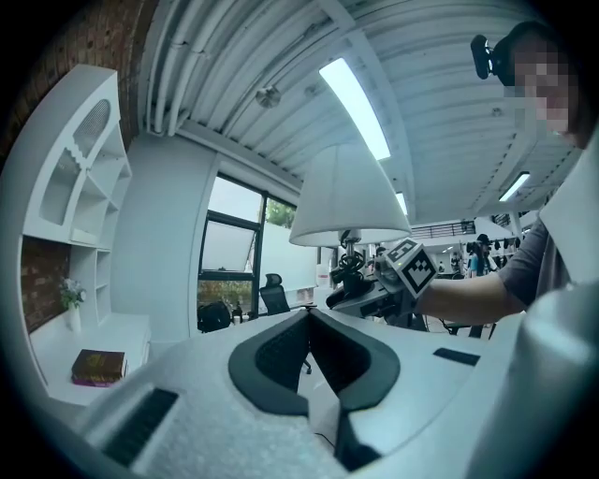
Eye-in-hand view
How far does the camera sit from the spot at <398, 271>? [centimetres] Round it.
19
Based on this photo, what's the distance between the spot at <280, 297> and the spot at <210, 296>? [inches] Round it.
39
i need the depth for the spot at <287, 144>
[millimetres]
1767
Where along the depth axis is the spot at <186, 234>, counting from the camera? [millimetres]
1310
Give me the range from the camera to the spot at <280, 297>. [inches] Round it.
78
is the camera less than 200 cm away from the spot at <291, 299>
no
